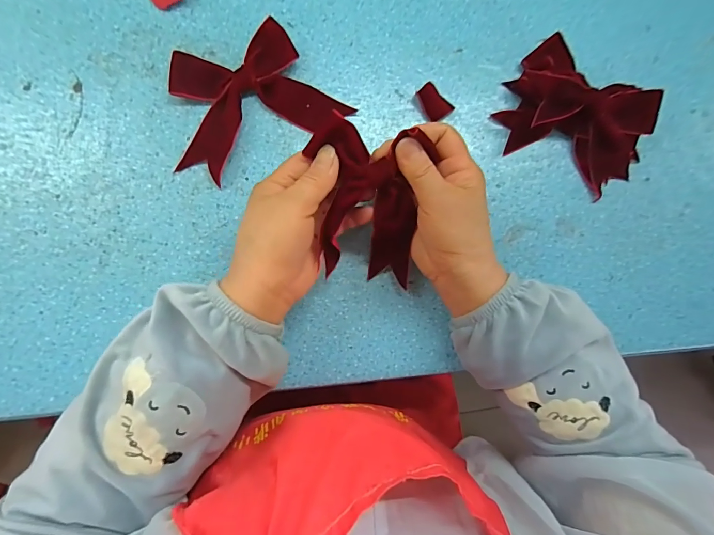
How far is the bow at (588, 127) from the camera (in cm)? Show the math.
Edge pixels: (503, 83), (637, 158)
True size ≈ 14.4 cm
Apparent size = sqrt((637 - 503)^2 + (158 - 83)^2) = 154 px
Focal length ≈ 380 px
Depth = focal length * true size / apparent size = 380 * 14.4 / 154 = 35.5 cm
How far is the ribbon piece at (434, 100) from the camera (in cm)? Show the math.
Edge pixels: (418, 89), (444, 118)
True size ≈ 3.6 cm
Apparent size = sqrt((444 - 418)^2 + (118 - 89)^2) = 39 px
Depth = focal length * true size / apparent size = 380 * 3.6 / 39 = 35.1 cm
